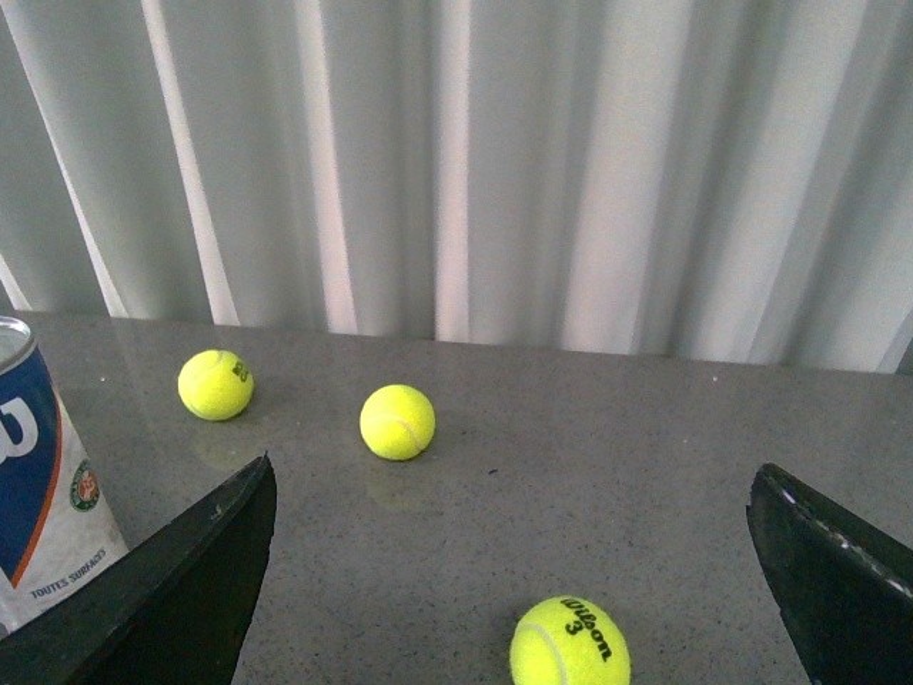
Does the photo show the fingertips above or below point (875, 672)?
In the photo, the fingertips are above point (875, 672).
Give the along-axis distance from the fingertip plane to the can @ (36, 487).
About 11.7 cm along the axis.
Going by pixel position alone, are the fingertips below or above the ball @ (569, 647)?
In the picture, the fingertips are above the ball @ (569, 647).
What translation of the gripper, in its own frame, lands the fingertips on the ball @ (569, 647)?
5.1 cm to the right, 21.5 cm down and 10.4 cm forward to get there.
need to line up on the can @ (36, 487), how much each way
20.3 cm to the left and 11.6 cm down, then it's aligned.
